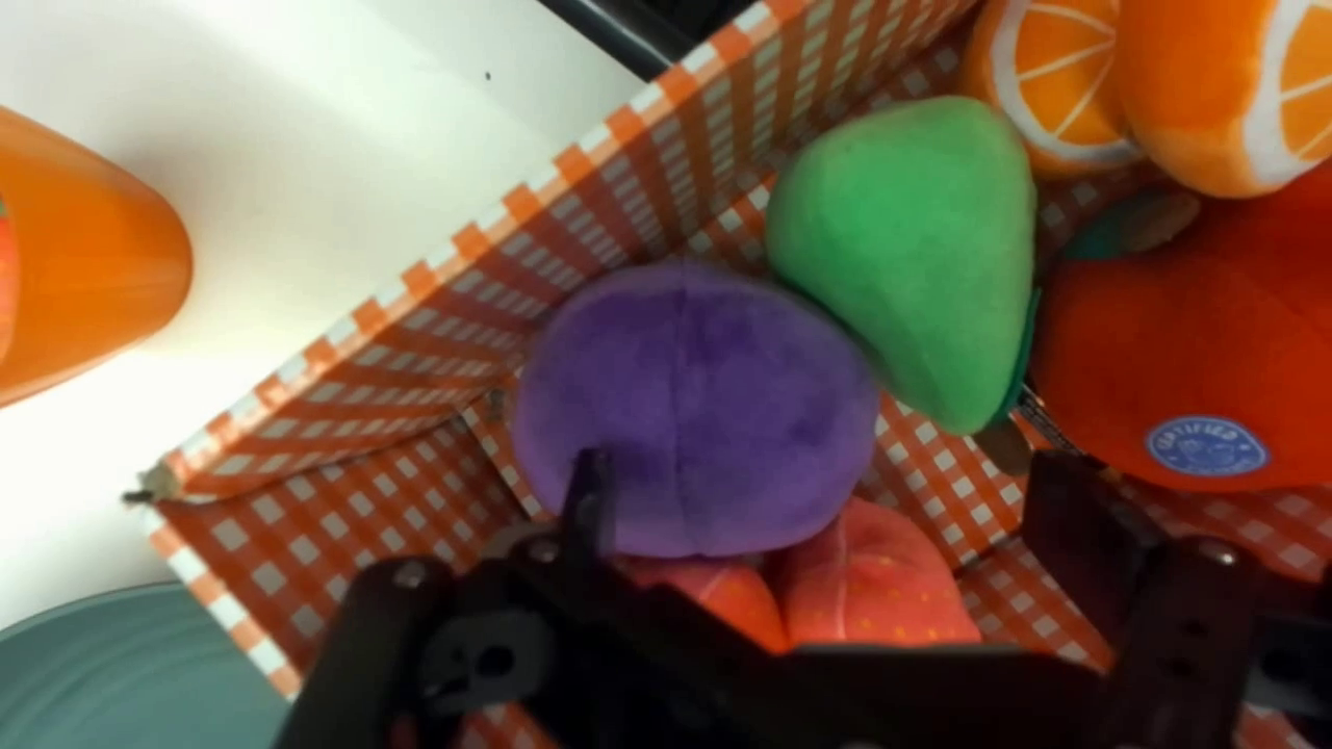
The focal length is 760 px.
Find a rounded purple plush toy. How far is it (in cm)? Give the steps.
Location: (691, 372)
Opposite edges: (525, 369), (866, 467)
Size in pixels = √((866 - 525)² + (467 - 369)²) = 355 px
True size ≈ 8.1 cm
Distance = focal length · true size / size in pixels = 760 · 8.1 / 355 = 17.3 cm
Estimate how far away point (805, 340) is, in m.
0.168
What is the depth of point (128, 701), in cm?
23.6
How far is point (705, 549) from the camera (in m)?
0.175
